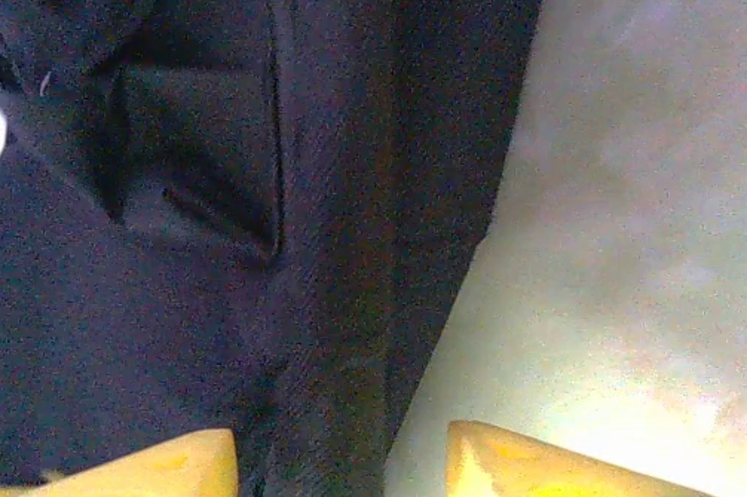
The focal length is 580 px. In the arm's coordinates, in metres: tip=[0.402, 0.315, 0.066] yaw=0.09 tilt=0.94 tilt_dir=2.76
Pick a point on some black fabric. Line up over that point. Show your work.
Black fabric: at (251, 68)
Where the gripper would land: (364, 441)
Offset right in the picture: about -0.034 m
Offset up in the picture: about 0.067 m
Picture right, in the arm's axes = (cos(yaw), sin(yaw)) = (cos(0.09), sin(0.09)) = (0.996, 0.090)
Picture up, in the arm's axes = (-sin(yaw), cos(yaw)) = (-0.090, 0.996)
Move = offset right * picture right + offset up * picture up = -0.034 * (0.996, 0.090) + 0.067 * (-0.090, 0.996) = (-0.040, 0.064) m
Target = tip + move = (0.402, 0.315) + (-0.040, 0.064) = (0.362, 0.379) m
Distance to move = sqrt((-0.040)^2 + 0.064^2) = 0.075 m
Lined up to begin with (within 0.02 m)? 0.075 >= 0.02, so no
